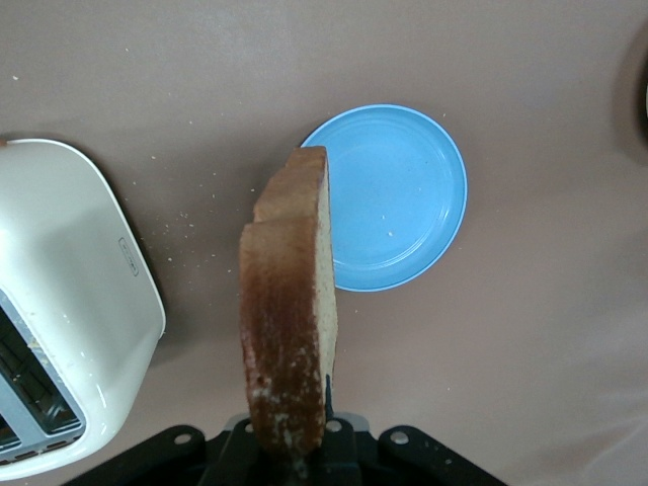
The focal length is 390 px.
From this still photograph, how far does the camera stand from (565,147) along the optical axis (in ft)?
1.451

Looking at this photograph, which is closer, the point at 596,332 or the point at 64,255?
the point at 64,255

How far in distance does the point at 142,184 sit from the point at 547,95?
1.403 ft

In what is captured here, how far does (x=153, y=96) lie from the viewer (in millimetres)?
350

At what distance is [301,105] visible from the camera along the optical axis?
1.233 feet

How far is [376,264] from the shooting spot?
0.448 meters

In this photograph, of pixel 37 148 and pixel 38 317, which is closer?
pixel 38 317

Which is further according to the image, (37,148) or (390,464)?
(37,148)

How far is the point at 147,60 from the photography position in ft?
1.110

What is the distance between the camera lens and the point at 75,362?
26.0 centimetres

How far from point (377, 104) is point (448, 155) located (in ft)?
0.295

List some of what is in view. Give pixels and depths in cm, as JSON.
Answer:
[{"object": "blue plate", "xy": [406, 203], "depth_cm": 42.9}, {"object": "white toaster", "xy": [60, 282], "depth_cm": 25.2}]

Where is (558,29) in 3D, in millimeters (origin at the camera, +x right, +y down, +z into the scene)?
(232, -219, 391)

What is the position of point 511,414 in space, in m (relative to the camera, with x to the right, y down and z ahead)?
(0.283, 0.258, 0.598)

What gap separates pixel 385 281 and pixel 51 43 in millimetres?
382

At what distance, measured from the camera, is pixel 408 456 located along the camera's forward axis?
0.332 ft

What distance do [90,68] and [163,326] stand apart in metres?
0.254

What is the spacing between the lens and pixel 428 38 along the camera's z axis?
1.224 ft
